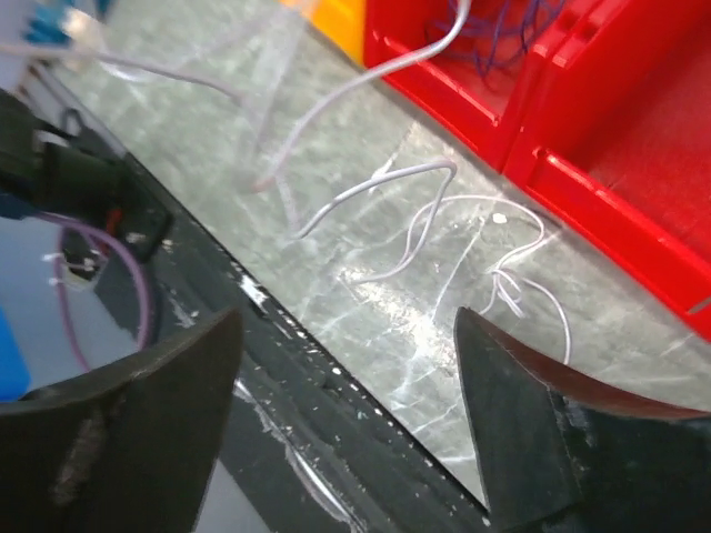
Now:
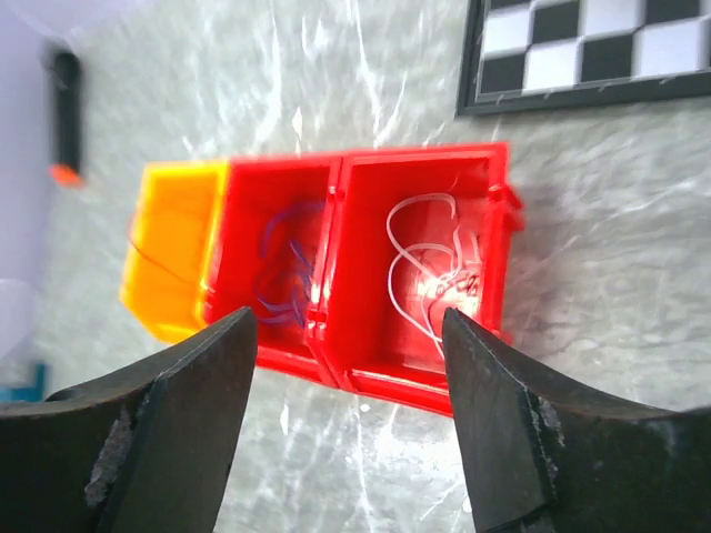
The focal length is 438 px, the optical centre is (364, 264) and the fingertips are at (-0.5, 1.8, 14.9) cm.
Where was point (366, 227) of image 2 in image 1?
out of view
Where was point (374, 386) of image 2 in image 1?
[558, 193]
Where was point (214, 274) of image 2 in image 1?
out of view
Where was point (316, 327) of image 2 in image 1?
[563, 42]
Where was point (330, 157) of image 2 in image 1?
out of view
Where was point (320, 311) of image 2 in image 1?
[588, 20]
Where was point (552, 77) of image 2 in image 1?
out of view
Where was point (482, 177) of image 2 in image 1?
out of view
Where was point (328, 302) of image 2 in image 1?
[613, 7]
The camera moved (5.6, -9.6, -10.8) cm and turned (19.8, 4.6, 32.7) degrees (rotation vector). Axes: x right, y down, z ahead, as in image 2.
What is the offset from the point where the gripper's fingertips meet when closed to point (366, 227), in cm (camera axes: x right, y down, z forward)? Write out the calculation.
Same point in image 1: out of view, so can't triangulate
Estimated depth ≈ 33.8 cm
Right of the camera = (x - centre x) × depth / focal length = (366 - 364) × 33.8 / 438 = 0.2 cm
Down from the camera = (y - centre y) × depth / focal length = (227 - 264) × 33.8 / 438 = -2.9 cm
From the fingertips = (right, down, depth) - fingertips = (0.2, -2.9, 33.8) - (-0.5, 1.8, 14.9) = (0.7, -4.7, 18.9) cm
Is that point where the fingertips would close? no
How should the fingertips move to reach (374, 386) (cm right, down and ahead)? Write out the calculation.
Same point in image 1: (558, 193)
Lens distortion: small
Corrected for the turn = (558, 193) rotated by (-19.8, -4.6, -32.7) degrees = (490, 258)
Disparity in y = 258 - 386 = -128 px
Pixels from centre = 258 - 264 = -6 px
Depth = (focal length × move down - pixels from centre × move ahead) / disparity = (438 × (-9.6) - (-6) × (-10.8)) / (-128) = (-4204.8 - 64.8) / (-128) = -4269.6 / (-128) = 33.4 cm
Right of the camera = (x - centre x) × depth / focal length = (374 - 364) × 33.4 / 438 = 0.8 cm
Down from the camera = (y - centre y) × depth / focal length = (386 - 264) × 33.4 / 438 = 9.3 cm
From the fingertips = (right, down, depth) - fingertips = (0.8, 9.3, 33.4) - (-0.5, 1.8, 14.9) = (1.3, 7.5, 18.5) cm
Is that point where the fingertips would close? no
